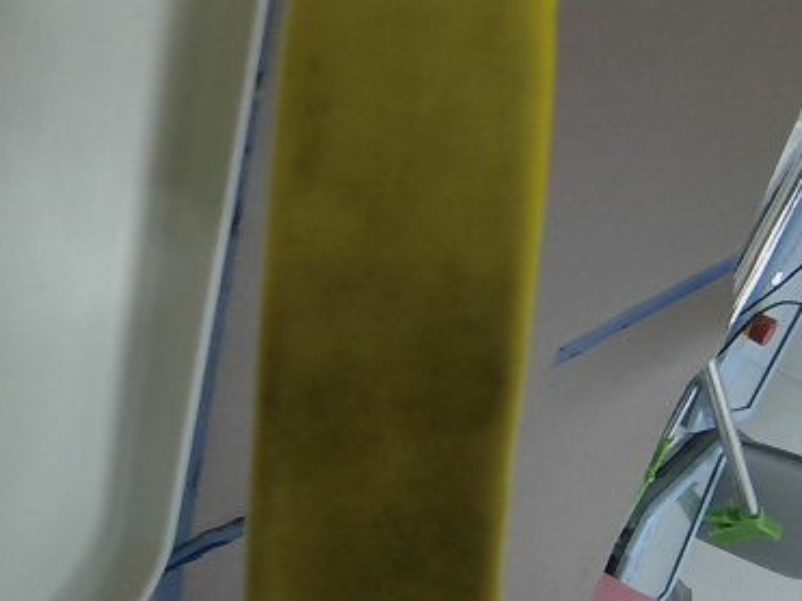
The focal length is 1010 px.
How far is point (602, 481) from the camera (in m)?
0.553
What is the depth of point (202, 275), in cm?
21.1
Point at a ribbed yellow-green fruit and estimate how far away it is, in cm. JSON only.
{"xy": [416, 91], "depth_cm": 9.7}
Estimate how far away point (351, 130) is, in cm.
9.8
